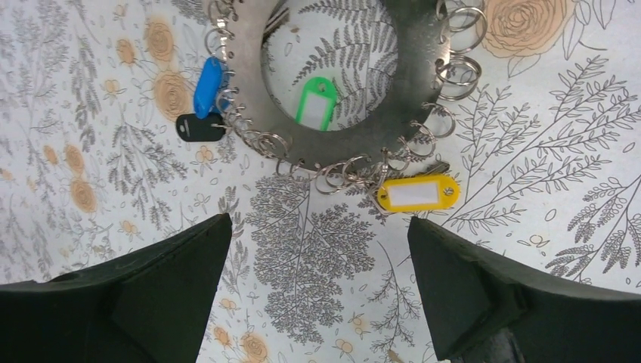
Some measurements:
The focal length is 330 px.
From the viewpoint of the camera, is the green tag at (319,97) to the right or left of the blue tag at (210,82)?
right
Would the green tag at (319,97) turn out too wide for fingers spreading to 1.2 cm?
Yes
